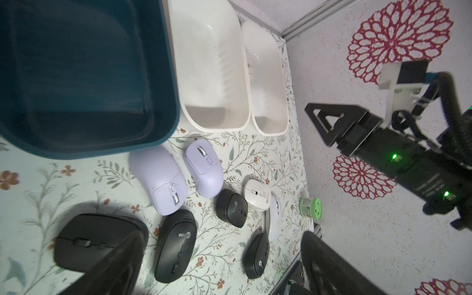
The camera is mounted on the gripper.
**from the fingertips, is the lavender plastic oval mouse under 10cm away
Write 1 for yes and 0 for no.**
0

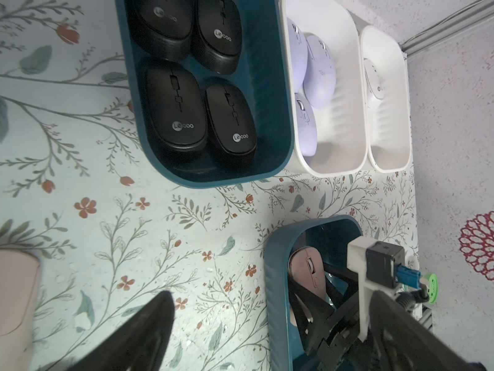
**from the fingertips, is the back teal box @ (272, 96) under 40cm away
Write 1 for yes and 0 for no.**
1

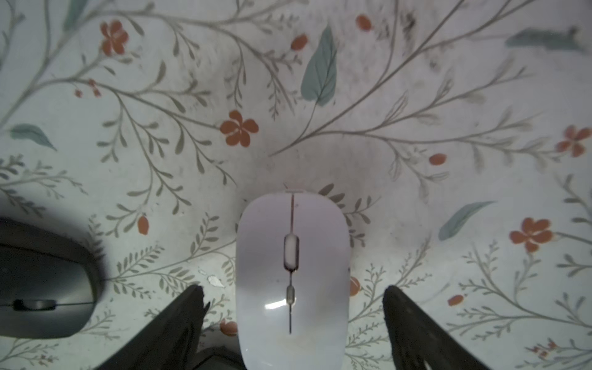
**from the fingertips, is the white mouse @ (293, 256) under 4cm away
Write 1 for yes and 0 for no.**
1

